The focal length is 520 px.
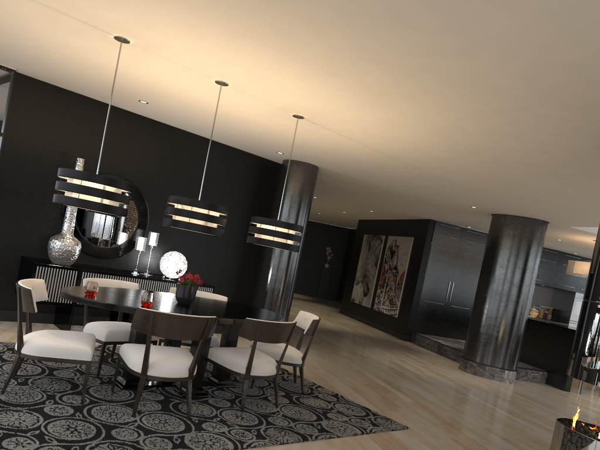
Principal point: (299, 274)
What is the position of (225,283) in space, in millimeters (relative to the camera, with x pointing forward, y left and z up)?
(7735, 1117, -139)

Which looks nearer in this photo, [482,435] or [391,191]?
[482,435]

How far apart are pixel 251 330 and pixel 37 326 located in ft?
10.2

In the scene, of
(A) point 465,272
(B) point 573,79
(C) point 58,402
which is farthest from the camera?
(A) point 465,272

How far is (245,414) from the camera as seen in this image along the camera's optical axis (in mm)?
4268

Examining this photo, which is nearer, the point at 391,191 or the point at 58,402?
the point at 58,402

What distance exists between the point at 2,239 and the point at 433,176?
5196mm

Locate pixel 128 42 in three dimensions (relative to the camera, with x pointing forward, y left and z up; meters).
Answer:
(3.95, 1.31, 1.77)

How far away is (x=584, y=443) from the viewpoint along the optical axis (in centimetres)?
370

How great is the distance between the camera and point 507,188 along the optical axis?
656cm

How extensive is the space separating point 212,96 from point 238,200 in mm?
2694

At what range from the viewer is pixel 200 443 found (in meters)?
3.49

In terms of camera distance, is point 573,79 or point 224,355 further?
point 224,355

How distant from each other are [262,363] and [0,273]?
339 cm

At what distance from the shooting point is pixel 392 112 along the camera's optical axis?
4403 millimetres

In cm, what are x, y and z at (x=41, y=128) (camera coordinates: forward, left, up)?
(583, 292, 165)

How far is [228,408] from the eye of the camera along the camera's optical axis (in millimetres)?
4338

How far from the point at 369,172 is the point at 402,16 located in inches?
182

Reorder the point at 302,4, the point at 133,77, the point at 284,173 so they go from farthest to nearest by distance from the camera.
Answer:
the point at 284,173
the point at 133,77
the point at 302,4

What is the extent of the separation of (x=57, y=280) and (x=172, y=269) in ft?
4.51

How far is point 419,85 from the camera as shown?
3654 mm

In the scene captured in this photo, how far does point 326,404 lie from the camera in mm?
5067

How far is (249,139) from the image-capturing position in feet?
21.9
